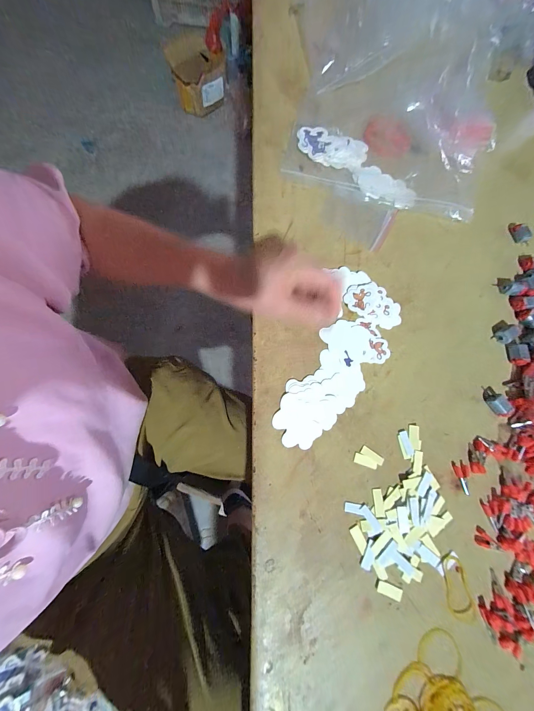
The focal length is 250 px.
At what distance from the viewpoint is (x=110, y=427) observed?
0.965 ft

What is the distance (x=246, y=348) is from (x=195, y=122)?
4.163 feet

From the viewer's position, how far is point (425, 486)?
0.967 ft

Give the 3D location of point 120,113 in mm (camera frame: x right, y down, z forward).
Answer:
(-756, -1254, 1304)

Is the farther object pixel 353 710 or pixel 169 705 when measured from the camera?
pixel 169 705

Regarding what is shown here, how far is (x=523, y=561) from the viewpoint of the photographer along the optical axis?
0.280 meters

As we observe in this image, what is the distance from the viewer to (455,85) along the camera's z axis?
1.290ft

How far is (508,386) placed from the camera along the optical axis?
0.340 m

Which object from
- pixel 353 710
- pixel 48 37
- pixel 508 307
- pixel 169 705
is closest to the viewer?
pixel 353 710

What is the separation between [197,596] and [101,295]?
1054 millimetres

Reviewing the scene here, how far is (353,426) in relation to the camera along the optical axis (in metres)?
0.311

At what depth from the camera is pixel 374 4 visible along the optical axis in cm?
44.9

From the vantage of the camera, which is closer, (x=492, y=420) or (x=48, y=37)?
(x=492, y=420)

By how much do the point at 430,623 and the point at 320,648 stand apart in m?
0.119

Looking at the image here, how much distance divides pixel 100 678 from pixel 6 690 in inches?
14.20

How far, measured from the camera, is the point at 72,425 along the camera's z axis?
9.61 inches

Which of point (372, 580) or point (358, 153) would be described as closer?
point (372, 580)

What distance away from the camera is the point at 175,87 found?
4.282 ft

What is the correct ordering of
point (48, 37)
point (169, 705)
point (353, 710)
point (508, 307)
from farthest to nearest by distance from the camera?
1. point (48, 37)
2. point (508, 307)
3. point (169, 705)
4. point (353, 710)

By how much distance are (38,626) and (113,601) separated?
89mm

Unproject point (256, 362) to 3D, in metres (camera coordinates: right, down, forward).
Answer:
(-0.014, 0.009, 0.319)

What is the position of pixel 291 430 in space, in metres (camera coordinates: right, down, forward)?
(0.029, 0.090, 0.300)

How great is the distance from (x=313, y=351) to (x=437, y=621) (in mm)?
314
